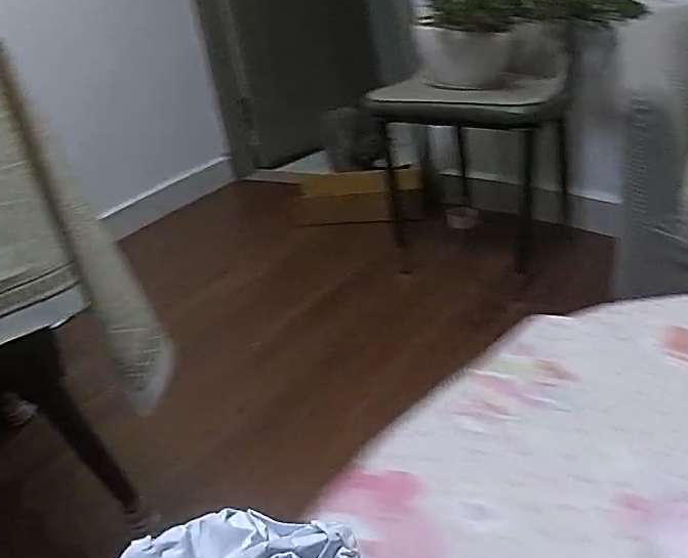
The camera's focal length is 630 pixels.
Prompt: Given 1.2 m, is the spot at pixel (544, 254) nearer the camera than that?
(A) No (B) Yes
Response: (A)

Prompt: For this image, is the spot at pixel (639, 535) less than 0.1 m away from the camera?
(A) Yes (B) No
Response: (B)

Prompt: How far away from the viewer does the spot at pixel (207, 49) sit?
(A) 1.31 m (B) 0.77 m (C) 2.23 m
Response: (C)

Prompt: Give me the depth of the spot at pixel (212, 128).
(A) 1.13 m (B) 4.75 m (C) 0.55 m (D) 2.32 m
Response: (D)

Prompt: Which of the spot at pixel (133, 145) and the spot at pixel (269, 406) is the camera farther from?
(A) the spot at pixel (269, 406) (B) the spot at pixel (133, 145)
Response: (B)

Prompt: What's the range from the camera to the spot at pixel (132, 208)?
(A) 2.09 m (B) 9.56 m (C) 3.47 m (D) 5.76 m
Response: (A)

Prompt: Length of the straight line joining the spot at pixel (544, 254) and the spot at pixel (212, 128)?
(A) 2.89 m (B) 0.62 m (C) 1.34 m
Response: (C)

